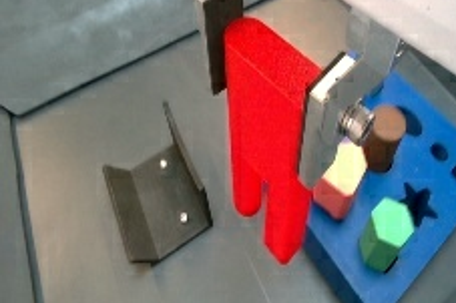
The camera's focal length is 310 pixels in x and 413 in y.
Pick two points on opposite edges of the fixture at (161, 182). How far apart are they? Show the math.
True size ~ 10.7 cm
Opposite edges: (112, 203), (190, 170)
Size in pixels = sqrt((190 - 112)**2 + (203 - 170)**2) = 85 px
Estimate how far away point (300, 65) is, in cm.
12.8
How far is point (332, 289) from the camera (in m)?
0.378
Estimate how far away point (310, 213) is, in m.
0.368
